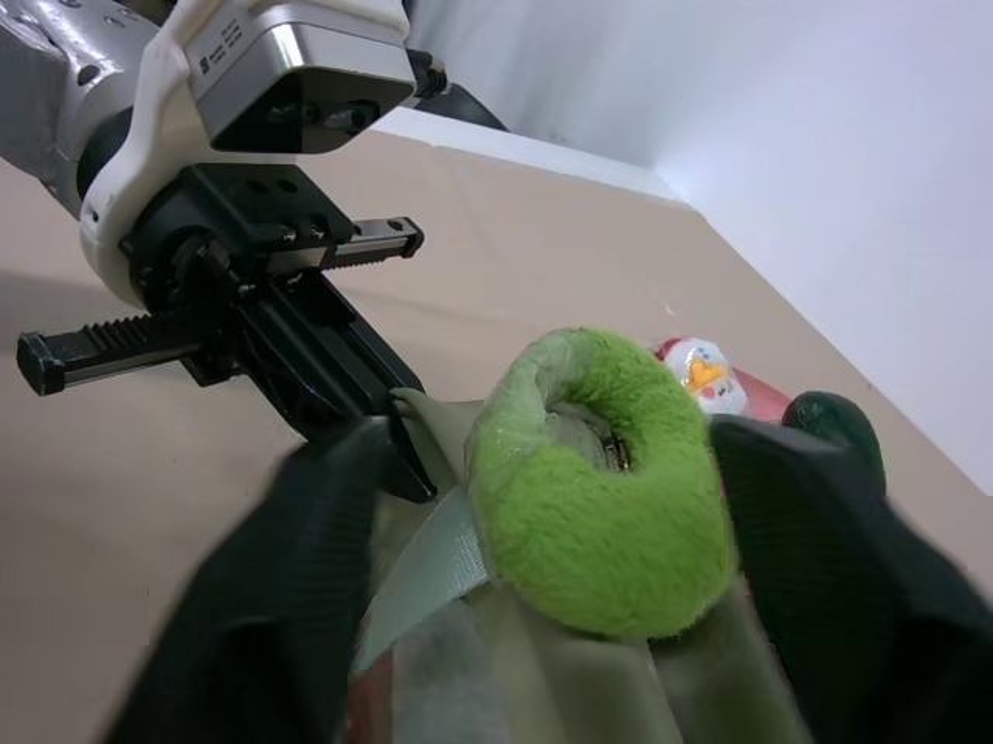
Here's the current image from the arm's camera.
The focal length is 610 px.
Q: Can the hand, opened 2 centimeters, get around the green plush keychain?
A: No.
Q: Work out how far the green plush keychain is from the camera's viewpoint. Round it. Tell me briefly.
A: About 9 centimeters from the camera.
